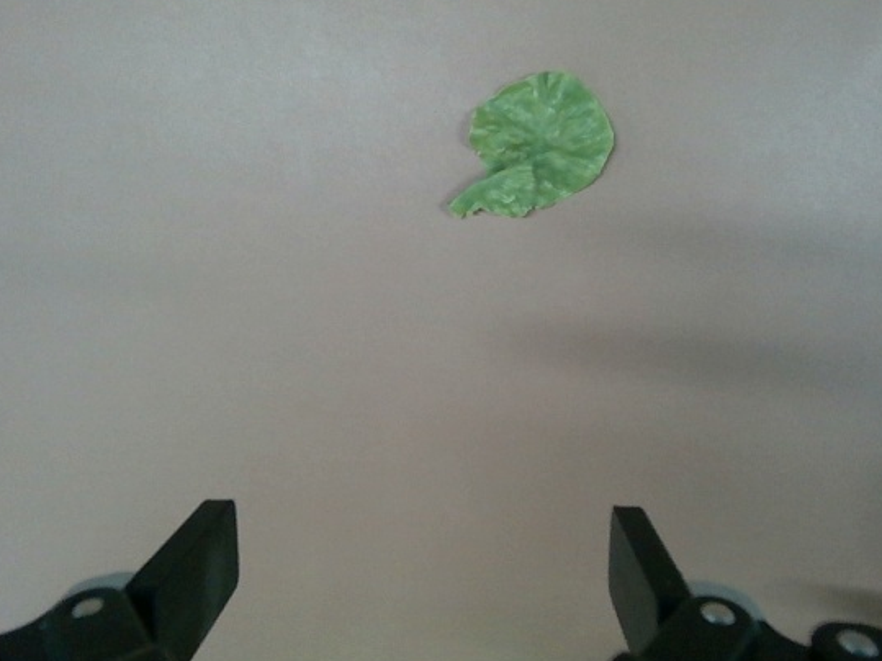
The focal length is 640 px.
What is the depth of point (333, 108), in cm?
53.6
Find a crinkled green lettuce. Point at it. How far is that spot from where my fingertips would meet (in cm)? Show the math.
Where the fingertips would meet: at (425, 536), depth: about 16.4 cm
Crinkled green lettuce: at (542, 134), depth: about 52.4 cm
Ahead = object depth - fingertip depth = 52.4 - 16.4 = 36.0 cm
Right of the fingertips: about 7.4 cm
Down from the fingertips: about -19.6 cm
Distance = sqrt(ahead^2 + right^2 + down^2) = sqrt(36.0^2 + 7.4^2 + (-19.6)^2) = 41.7 cm
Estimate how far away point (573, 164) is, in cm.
52.7
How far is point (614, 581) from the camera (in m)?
0.146
